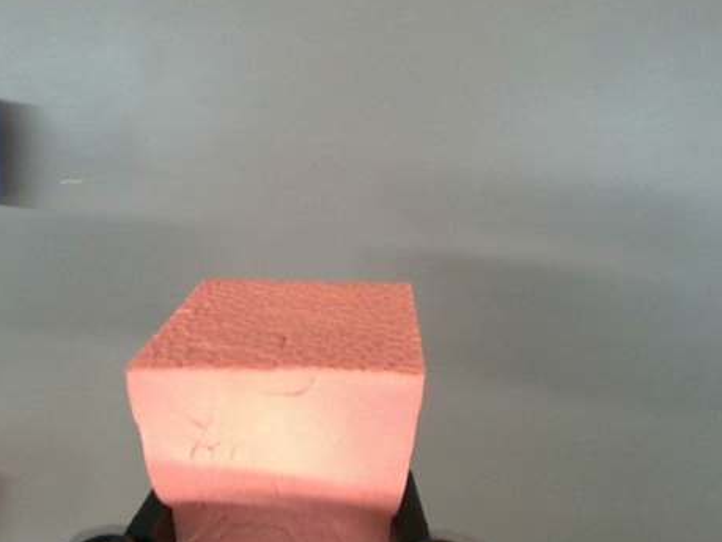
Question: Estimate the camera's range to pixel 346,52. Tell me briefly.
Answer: 34 centimetres.

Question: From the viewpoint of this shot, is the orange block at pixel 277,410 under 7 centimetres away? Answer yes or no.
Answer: no

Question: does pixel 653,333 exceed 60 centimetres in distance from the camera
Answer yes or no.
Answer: no

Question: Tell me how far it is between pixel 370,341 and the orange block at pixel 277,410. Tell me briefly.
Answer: I get 3 centimetres.

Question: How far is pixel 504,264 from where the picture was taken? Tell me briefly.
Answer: Approximately 36 centimetres.

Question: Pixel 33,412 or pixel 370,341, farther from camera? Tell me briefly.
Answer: Pixel 33,412 is farther.

